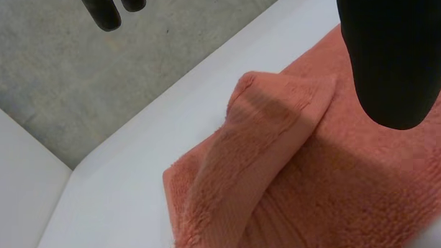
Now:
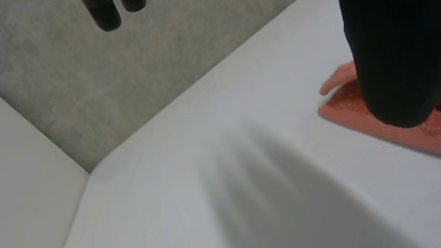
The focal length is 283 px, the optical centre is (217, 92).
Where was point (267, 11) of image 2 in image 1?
[259, 2]
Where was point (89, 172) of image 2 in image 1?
[72, 169]
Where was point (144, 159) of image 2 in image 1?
[127, 152]
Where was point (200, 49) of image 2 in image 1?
[190, 40]
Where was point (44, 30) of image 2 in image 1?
[25, 17]
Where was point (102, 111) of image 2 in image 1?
[86, 104]
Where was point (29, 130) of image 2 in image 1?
[7, 122]
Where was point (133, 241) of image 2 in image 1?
[106, 236]
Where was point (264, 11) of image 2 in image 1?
[256, 3]
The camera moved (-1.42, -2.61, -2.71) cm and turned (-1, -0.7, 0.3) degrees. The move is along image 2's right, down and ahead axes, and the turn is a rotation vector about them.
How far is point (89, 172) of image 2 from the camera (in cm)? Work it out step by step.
In image 1: (72, 169)
Lens distortion: small
With the camera's turn undone = (72, 169) rotated by (1, 0.7, -0.3) degrees = (77, 164)
Disparity in x = 77 - 89 = -12 px
Pixels from centre = 77 - 217 = -140 px
Depth = (focal length * move right - pixels from centre * move ahead) / disparity = (283 * (-1.42) - (-140) * (-2.71)) / (-12) = (-401.86 - 379.4) / (-12) = -781.26 / (-12) = 65.1 cm
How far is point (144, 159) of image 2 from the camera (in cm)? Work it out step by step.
In image 1: (127, 152)
Lens distortion: small
With the camera's turn undone = (127, 152) rotated by (1, 0.7, -0.3) degrees = (131, 147)
Disparity in x = 131 - 144 = -13 px
Pixels from centre = 131 - 217 = -86 px
Depth = (focal length * move right - pixels from centre * move ahead) / disparity = (283 * (-1.42) - (-86) * (-2.71)) / (-13) = (-401.86 - 233.06) / (-13) = -634.92 / (-13) = 48.8 cm
